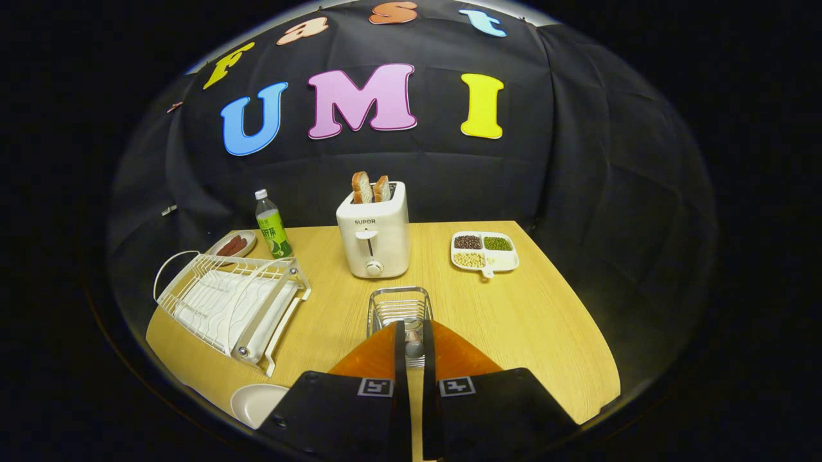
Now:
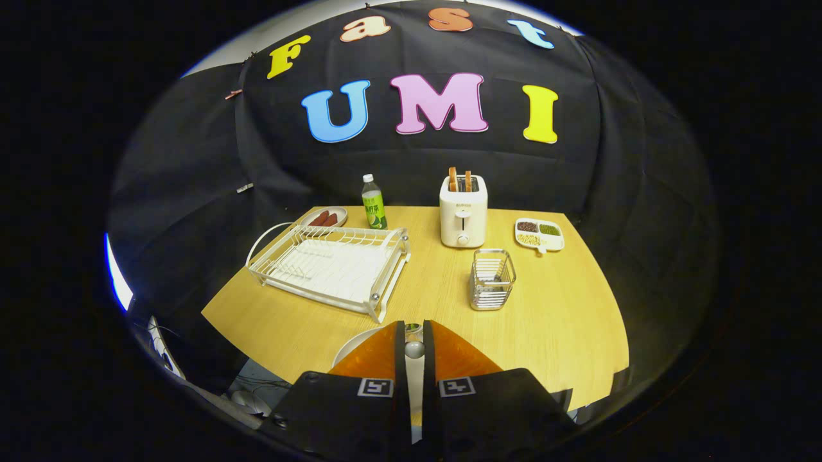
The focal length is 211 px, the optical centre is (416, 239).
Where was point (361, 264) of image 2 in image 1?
[253, 304]
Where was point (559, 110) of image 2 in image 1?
[504, 100]
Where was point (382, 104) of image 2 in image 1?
[298, 107]
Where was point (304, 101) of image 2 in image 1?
[223, 111]
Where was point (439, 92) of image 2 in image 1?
[360, 87]
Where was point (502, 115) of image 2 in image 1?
[435, 109]
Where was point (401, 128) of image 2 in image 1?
[313, 132]
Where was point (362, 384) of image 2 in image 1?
on the gripper
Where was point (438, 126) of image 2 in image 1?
[356, 126]
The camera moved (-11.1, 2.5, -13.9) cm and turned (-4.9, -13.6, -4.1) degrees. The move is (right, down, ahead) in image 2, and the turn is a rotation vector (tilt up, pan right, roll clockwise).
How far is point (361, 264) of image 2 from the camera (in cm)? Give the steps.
Same point in image 1: (253, 304)
Lens distortion: too large to triangulate
Depth ≈ 53.0 cm
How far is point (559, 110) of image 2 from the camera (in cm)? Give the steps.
Same point in image 1: (504, 100)
Lens distortion: too large to triangulate
Depth ≈ 53.0 cm
